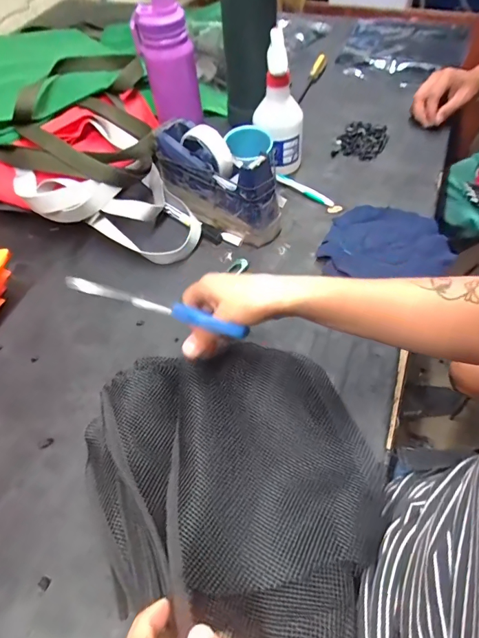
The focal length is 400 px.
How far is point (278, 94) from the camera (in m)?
0.575
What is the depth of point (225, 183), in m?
0.538
